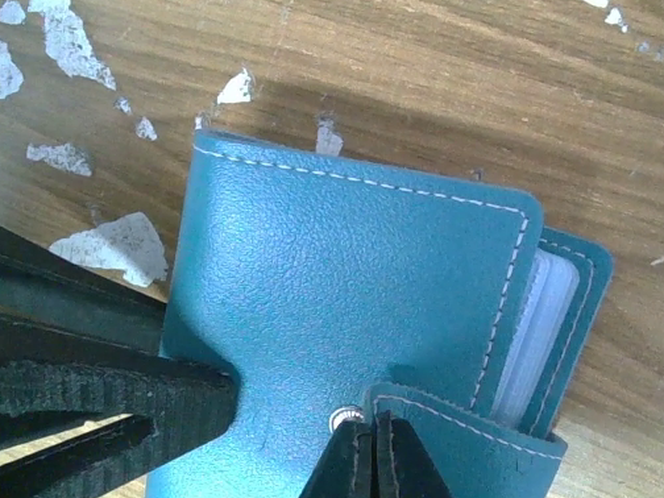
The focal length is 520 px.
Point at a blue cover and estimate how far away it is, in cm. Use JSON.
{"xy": [351, 283], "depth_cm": 9.5}
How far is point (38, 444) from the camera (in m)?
0.148
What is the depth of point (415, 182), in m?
0.088
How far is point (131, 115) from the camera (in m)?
0.121
